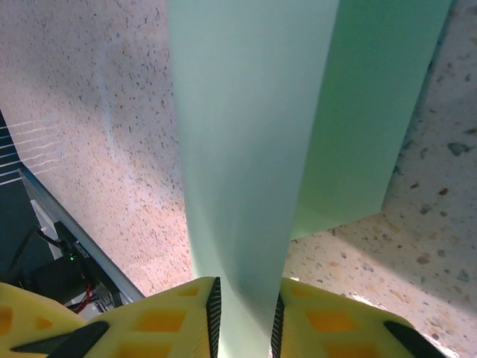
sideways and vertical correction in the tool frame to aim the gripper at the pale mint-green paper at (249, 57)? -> right: 0.1 cm / up: 6.8 cm
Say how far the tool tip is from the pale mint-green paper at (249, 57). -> 6.9 cm
